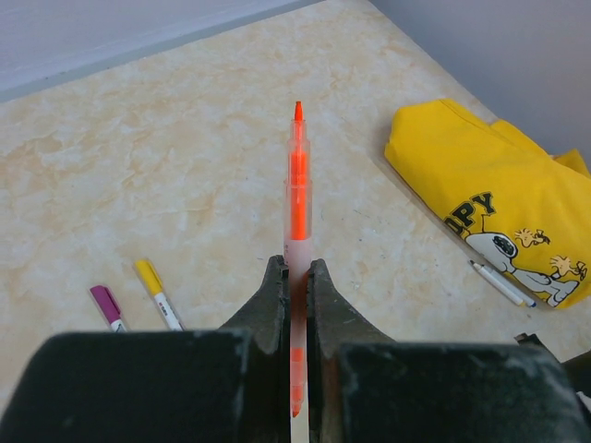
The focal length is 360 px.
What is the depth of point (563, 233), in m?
0.455
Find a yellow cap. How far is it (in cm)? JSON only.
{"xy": [149, 274], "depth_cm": 37.3}
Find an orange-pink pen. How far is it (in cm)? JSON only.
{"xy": [298, 185], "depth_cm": 11.3}
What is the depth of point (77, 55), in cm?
48.7
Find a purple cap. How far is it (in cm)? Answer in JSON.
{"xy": [102, 293], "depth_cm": 35.5}
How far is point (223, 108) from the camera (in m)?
0.508
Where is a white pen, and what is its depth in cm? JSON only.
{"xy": [491, 276], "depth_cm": 48.0}
